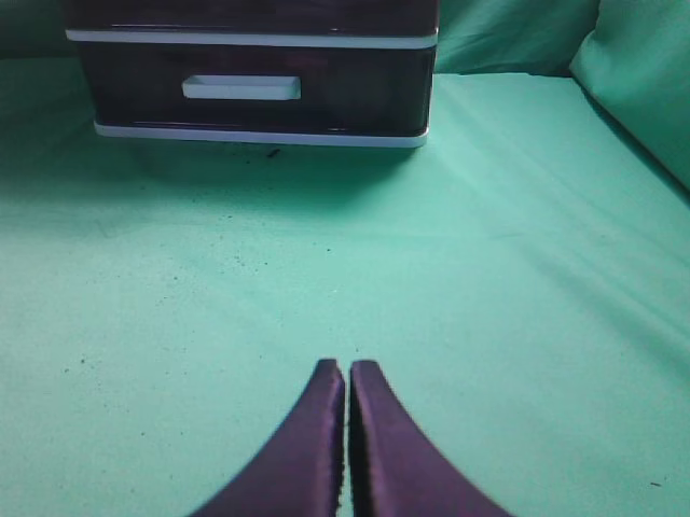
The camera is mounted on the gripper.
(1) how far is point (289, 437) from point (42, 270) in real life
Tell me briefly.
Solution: The actual distance between point (42, 270) and point (289, 437) is close to 334 mm.
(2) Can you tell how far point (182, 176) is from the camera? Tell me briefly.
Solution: The range from the camera to point (182, 176) is 454 mm.
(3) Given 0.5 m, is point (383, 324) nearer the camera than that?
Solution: yes
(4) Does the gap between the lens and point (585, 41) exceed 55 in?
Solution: no
